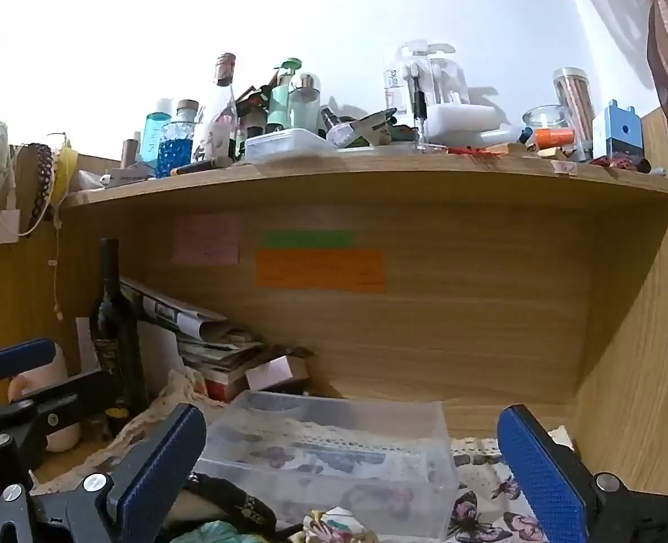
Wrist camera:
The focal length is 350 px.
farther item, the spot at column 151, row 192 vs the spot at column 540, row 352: The spot at column 540, row 352
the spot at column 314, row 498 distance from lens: 0.26 metres
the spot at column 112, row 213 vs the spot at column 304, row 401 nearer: The spot at column 304, row 401
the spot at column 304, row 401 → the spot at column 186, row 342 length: 0.19 metres
